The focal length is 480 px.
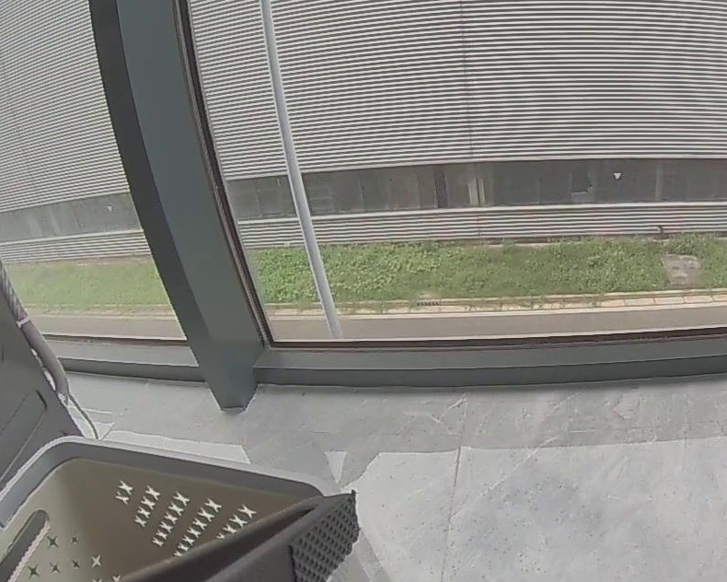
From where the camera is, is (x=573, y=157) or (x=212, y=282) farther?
(x=212, y=282)

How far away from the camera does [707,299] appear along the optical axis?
78.7 centimetres

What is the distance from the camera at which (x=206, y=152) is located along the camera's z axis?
3.095ft

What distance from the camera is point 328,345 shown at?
110.0cm

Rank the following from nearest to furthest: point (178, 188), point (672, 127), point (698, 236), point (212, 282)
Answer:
point (672, 127)
point (698, 236)
point (178, 188)
point (212, 282)

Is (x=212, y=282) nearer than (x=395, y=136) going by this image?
No

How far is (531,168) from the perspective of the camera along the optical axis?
77.6 centimetres

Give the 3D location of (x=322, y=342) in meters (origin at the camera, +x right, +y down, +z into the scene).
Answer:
(-0.091, 0.112, 1.108)

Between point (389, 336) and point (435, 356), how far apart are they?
0.385ft

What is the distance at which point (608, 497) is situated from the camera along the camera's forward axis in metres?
0.64

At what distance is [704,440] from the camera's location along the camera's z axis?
2.155 feet

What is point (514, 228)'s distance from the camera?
0.84 m

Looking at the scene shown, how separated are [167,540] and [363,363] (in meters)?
0.55

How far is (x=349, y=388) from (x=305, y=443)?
6.18 inches

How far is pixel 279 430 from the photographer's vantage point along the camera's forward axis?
3.228 feet

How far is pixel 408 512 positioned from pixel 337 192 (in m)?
0.56

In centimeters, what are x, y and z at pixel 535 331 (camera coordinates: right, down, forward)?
(34.2, 8.6, 93.9)
